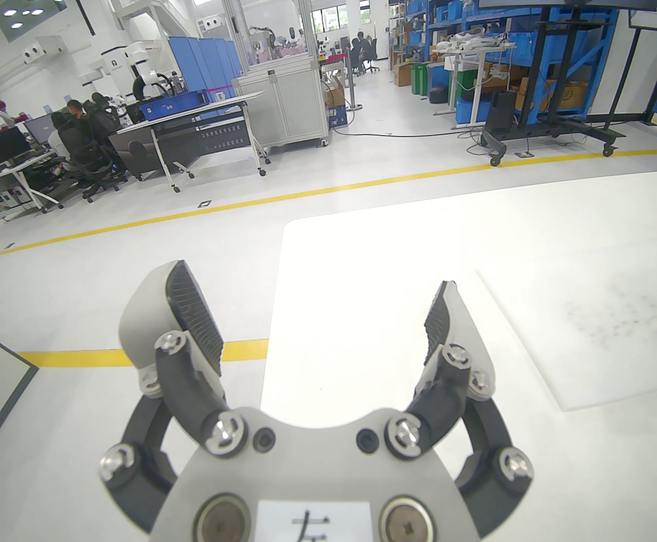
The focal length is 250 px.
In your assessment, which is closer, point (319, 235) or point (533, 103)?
point (319, 235)

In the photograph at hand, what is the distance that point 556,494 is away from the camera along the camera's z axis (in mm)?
178

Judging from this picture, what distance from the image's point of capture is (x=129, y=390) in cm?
110.2

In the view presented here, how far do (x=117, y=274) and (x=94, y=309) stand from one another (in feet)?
1.056

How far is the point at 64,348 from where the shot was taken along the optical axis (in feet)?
4.454

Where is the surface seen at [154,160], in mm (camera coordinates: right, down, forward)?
(-2040, -1362, 2932)

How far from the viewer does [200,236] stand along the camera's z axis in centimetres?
192.3

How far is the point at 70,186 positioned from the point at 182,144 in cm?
256.0

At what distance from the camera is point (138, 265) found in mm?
1808

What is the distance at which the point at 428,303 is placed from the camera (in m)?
0.329

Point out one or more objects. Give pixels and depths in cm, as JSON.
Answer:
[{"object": "mat", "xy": [565, 334], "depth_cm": 26.6}]

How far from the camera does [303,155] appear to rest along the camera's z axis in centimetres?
272.6

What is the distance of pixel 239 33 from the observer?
223.2 cm

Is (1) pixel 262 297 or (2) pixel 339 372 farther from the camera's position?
(1) pixel 262 297

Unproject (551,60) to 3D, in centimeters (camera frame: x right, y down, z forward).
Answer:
(197.1, -178.5, 181.8)

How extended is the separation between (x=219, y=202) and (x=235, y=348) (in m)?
1.615

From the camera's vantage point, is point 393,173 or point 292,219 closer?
point 292,219

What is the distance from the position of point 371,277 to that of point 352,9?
730.3 centimetres
